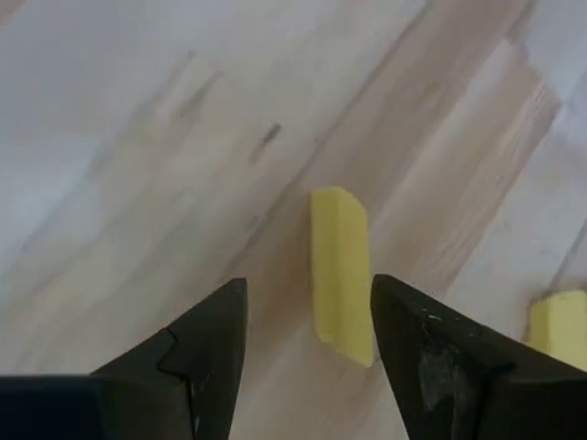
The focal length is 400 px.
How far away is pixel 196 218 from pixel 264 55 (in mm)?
62

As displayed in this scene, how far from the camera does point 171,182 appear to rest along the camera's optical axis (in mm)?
128

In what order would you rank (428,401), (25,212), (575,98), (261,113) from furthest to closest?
1. (575,98)
2. (261,113)
3. (25,212)
4. (428,401)

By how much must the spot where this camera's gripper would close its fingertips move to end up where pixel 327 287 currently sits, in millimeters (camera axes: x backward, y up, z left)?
(-30, -4, -6)

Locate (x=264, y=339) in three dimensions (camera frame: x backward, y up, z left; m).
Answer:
(-0.139, -0.042, 0.010)

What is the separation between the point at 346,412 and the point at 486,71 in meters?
0.151

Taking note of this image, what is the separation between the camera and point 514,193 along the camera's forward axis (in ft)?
0.578

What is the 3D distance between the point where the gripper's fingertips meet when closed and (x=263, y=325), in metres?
0.037

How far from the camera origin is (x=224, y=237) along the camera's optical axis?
0.440 feet

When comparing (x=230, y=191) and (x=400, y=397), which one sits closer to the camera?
(x=400, y=397)

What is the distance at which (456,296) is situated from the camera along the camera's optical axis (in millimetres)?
166

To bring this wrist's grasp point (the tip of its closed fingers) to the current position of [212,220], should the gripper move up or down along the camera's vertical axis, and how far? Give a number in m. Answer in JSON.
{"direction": "up", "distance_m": 0.020}

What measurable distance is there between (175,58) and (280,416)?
0.422ft

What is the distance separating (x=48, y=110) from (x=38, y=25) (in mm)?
26

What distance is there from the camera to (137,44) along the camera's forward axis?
12.5cm

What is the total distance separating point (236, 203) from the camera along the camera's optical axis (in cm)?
13.6

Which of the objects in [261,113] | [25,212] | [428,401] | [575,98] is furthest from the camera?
[575,98]

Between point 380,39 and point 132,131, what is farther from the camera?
point 380,39

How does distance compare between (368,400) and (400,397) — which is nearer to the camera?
(400,397)

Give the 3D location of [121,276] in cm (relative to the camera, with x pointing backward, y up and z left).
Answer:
(-12.3, -1.8, 5.5)

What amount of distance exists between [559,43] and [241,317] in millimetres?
194

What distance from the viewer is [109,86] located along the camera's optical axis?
12.2 cm

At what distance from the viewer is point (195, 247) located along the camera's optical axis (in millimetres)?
131

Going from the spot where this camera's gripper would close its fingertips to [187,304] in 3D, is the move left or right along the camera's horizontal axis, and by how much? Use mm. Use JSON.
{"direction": "left", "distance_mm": 41}

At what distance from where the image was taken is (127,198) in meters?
0.124

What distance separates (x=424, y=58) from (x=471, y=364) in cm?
13.4

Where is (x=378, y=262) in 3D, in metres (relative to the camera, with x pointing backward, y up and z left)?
(-0.154, -0.016, -0.033)
